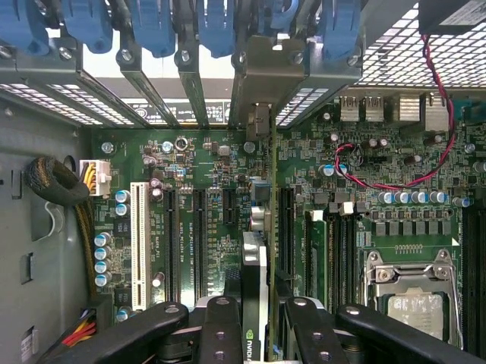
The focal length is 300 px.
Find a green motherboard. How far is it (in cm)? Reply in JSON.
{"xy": [204, 162], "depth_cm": 21.5}
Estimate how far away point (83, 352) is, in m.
0.076
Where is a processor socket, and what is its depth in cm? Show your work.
Pixel: (414, 304)
Endpoints: (364, 300), (457, 298)
Span in the image = sqrt((457 - 364)^2 + (300 - 298)^2) = 93 px
Real span: about 7.2 cm
Depth = focal length * real span / span in the image = 300 * 7.2 / 93 = 23.2 cm
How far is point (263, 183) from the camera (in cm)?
16.5
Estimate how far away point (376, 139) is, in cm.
22.0
